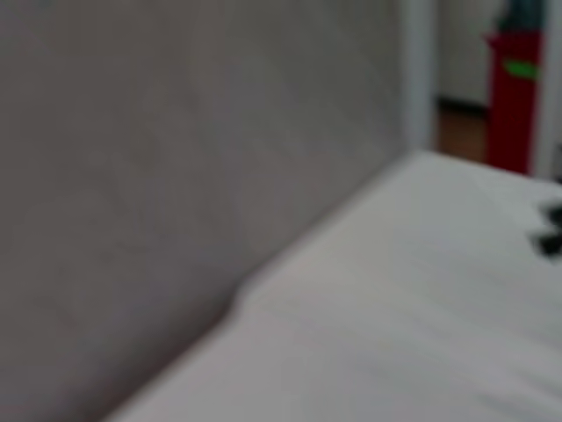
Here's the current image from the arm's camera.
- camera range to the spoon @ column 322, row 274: Not in this picture.
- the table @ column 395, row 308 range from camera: 62.9 centimetres.
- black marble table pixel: Not in this picture.
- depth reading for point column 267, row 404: 54.1 centimetres.
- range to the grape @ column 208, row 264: Not visible.
